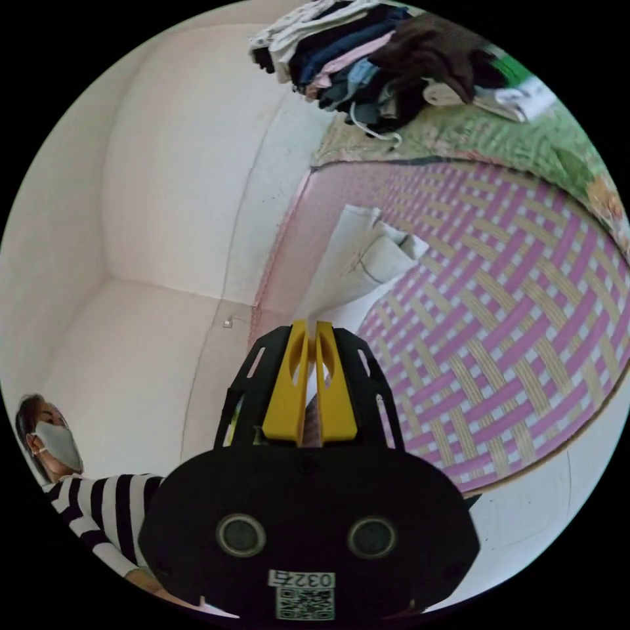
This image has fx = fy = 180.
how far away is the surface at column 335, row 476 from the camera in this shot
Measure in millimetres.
The surface at column 335, row 476 sits about 41 millimetres away.
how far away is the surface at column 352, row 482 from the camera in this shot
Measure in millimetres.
The surface at column 352, row 482 sits about 39 millimetres away.
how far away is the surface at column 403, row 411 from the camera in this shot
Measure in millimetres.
The surface at column 403, row 411 sits about 202 millimetres away.
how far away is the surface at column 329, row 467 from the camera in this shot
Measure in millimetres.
The surface at column 329, row 467 sits about 43 millimetres away.
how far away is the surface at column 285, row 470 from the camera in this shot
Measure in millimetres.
The surface at column 285, row 470 sits about 42 millimetres away.
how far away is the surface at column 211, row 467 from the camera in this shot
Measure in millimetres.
The surface at column 211, row 467 sits about 40 millimetres away.
